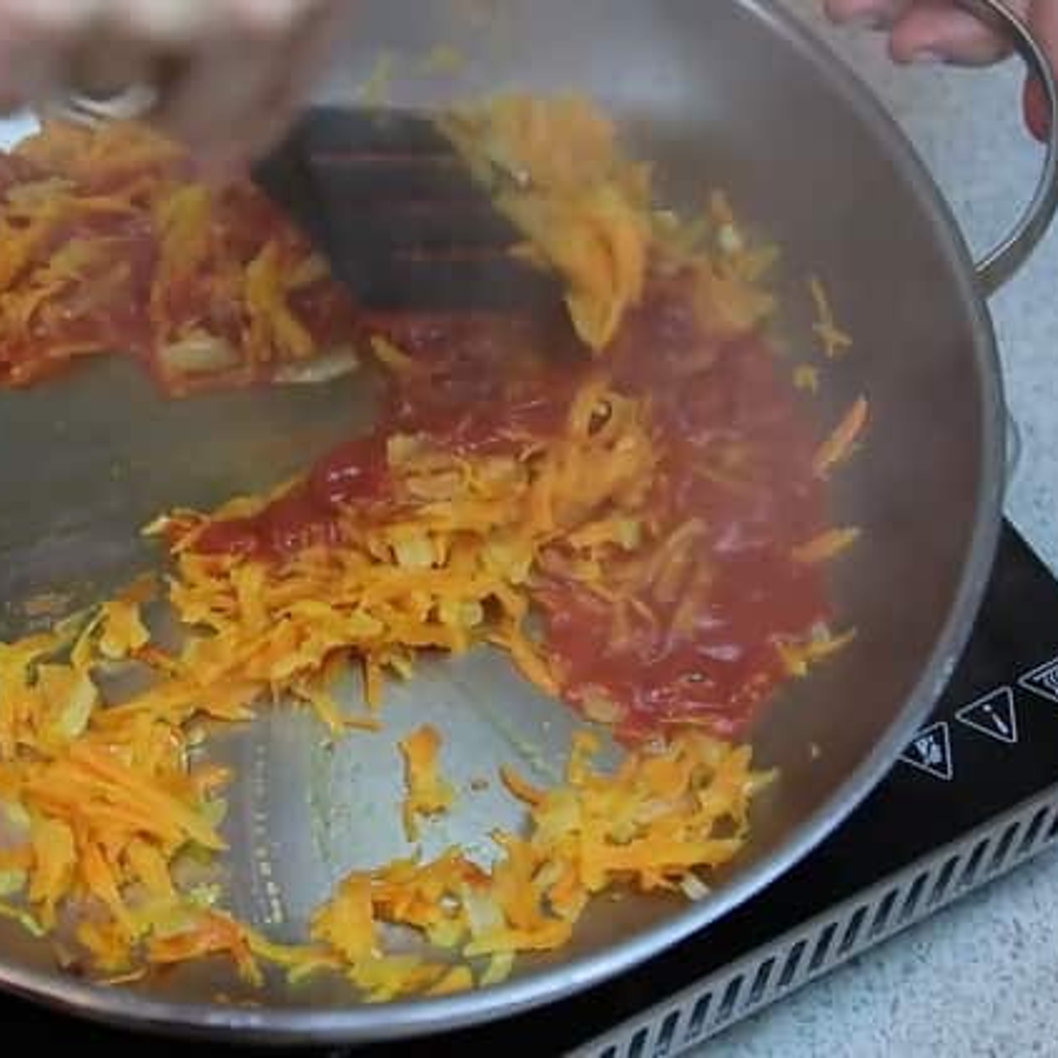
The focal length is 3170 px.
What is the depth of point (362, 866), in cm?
74.7
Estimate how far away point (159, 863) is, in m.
0.740
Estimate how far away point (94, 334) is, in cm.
84.6
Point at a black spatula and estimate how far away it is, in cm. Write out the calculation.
Position in the image: (402, 214)
Opposite edges: (287, 139), (557, 312)
Size in pixels = √((557 - 287)² + (312 - 139)²) = 321 px
True size ≈ 8.6 cm
Distance from the camera = focal length × true size / size in pixels = 3170 × 8.6 / 321 = 84.9 cm
